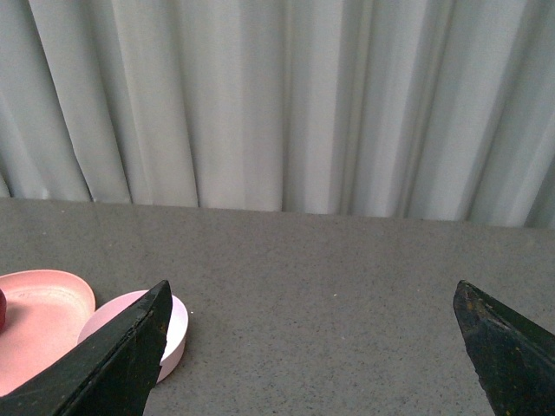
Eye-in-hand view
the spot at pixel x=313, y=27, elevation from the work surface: 338 millimeters
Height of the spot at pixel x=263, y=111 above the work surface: 205 millimeters
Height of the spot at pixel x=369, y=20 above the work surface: 348 millimeters
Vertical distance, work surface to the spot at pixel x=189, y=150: 124 millimeters
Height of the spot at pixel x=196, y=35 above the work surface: 324 millimeters
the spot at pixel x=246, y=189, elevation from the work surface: 48 millimeters
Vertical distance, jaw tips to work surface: 293 millimeters
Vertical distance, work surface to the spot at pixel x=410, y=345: 0 millimeters
